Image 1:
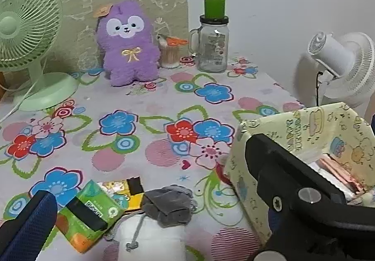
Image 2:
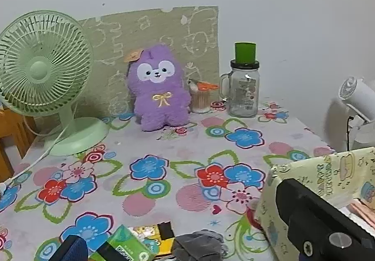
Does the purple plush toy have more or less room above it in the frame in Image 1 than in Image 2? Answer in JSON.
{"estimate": "less"}
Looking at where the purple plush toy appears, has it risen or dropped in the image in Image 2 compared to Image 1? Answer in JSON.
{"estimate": "dropped"}
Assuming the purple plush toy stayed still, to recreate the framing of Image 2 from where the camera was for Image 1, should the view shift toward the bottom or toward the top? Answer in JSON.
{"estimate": "toward the top"}
